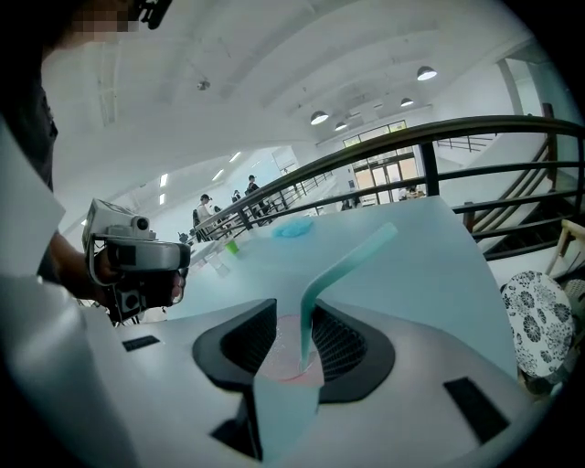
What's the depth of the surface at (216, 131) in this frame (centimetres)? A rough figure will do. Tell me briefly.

276 cm or so.

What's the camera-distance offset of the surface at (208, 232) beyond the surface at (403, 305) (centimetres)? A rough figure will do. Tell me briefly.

Approximately 222 cm.

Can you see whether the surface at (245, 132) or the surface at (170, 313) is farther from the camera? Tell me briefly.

I'd go with the surface at (245, 132).

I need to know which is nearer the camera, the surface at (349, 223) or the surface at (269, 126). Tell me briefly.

Should be the surface at (349, 223).

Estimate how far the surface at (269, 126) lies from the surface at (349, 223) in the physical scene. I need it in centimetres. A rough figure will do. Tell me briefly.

~492 cm

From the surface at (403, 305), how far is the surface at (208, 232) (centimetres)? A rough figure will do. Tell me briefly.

It's about 284 cm.

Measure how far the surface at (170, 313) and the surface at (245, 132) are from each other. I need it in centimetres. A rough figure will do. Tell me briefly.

443 cm or so.

